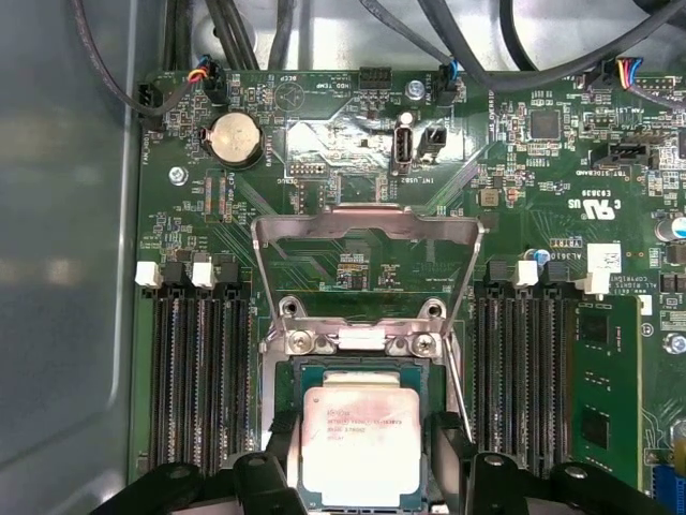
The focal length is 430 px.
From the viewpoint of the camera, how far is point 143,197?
17.0 centimetres

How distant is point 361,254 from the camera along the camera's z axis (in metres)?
0.17

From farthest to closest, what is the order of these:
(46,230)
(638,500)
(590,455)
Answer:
(590,455)
(46,230)
(638,500)

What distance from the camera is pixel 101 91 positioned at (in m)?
0.15

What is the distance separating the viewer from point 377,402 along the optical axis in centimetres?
15.5

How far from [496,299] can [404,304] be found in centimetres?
3.5

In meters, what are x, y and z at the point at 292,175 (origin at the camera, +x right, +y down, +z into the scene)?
(-0.019, -0.035, 0.170)

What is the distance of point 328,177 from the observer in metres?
0.17

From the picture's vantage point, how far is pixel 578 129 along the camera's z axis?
0.17m

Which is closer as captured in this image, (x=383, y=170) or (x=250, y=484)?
(x=250, y=484)

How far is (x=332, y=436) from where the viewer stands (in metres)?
0.15

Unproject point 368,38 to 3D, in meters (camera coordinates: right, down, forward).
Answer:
(0.012, -0.099, 0.186)

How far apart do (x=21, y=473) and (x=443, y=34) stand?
17.8 cm

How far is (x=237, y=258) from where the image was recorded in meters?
0.17

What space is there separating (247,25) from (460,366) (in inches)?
6.83

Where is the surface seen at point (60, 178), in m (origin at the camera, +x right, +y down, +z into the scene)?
(-0.086, -0.026, 0.129)

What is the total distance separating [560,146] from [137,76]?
17.0 centimetres

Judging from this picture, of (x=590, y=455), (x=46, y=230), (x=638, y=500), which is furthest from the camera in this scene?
(x=590, y=455)

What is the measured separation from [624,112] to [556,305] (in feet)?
0.27

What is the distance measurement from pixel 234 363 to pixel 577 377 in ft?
0.42

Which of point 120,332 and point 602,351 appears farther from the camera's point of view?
point 120,332

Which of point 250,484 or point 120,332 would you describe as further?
point 120,332

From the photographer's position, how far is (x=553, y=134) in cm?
16.7
